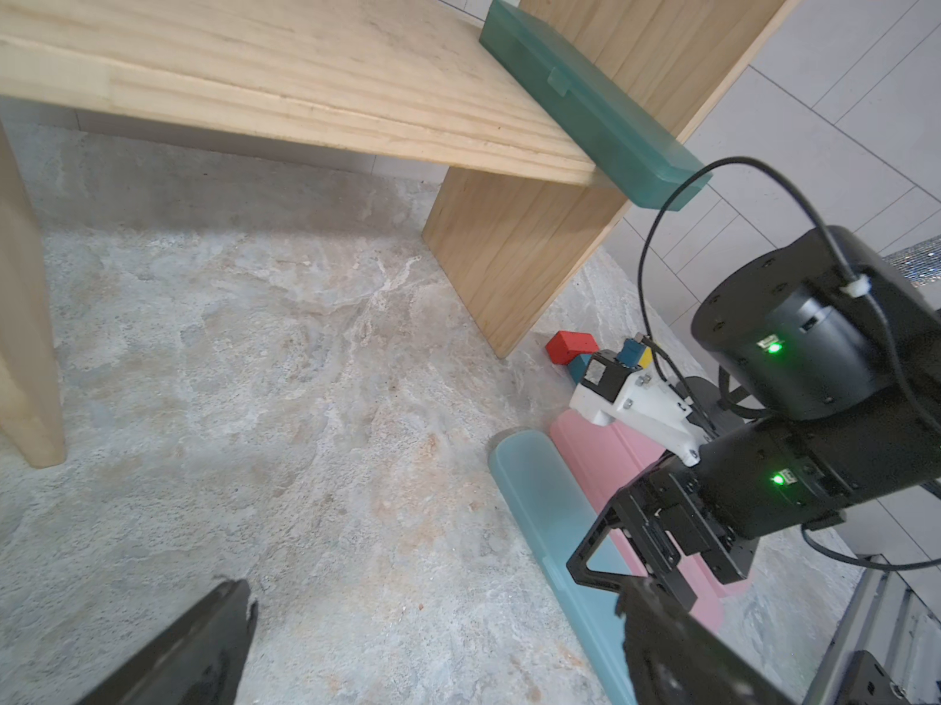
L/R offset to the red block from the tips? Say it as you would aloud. Sixteen centimetres to the right.
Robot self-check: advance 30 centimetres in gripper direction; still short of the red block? Yes.
